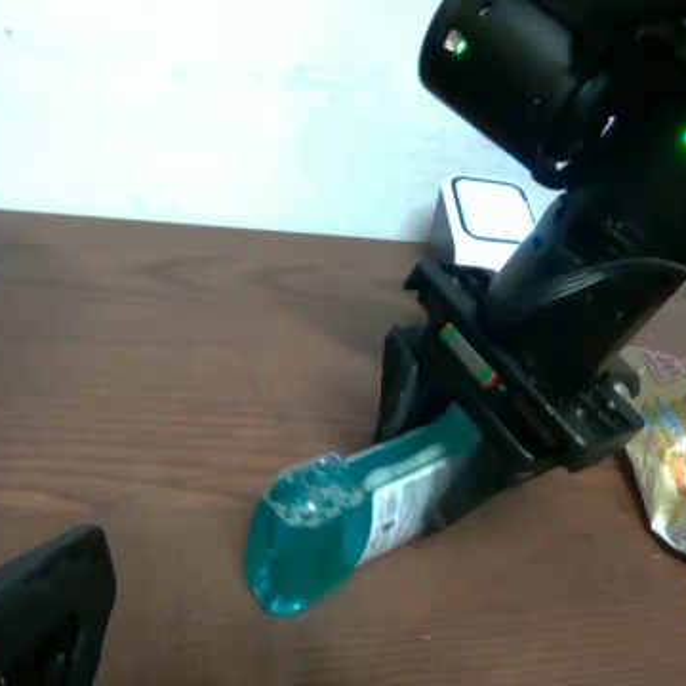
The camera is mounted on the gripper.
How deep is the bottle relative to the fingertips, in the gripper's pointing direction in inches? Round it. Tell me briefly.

About 4 inches along the axis.

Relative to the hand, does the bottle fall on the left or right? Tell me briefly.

Left, that's it.

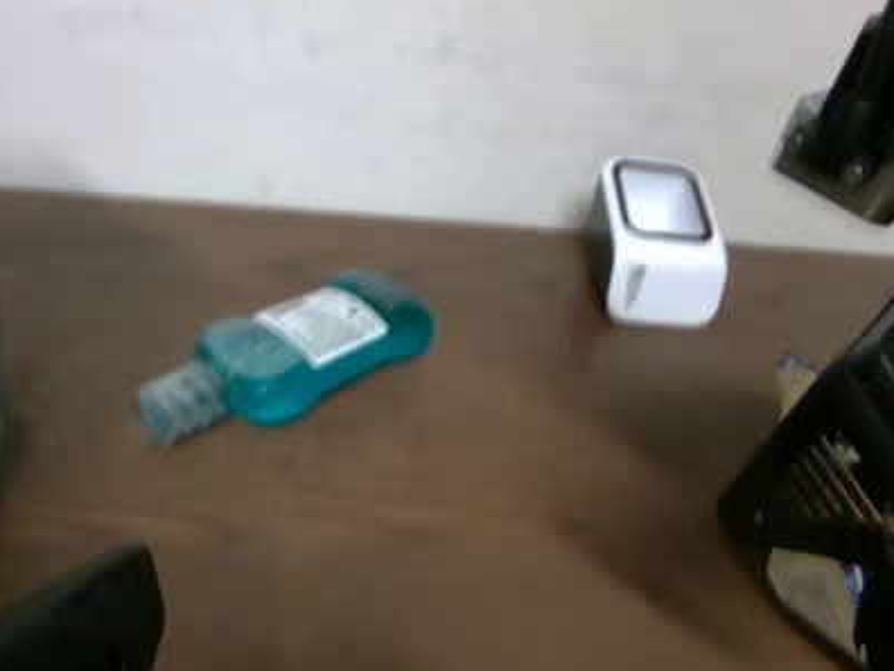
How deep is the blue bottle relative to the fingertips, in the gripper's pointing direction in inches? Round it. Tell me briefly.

About 11 inches along the axis.

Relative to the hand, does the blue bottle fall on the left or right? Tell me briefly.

Left, that's it.

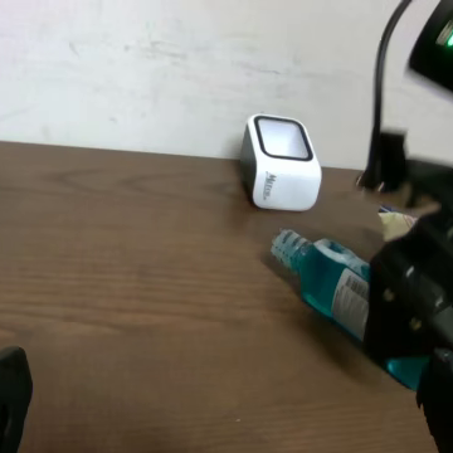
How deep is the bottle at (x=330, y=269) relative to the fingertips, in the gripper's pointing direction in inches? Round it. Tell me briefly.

About 9 inches along the axis.

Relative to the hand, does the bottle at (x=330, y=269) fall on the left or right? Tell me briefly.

Right, that's it.

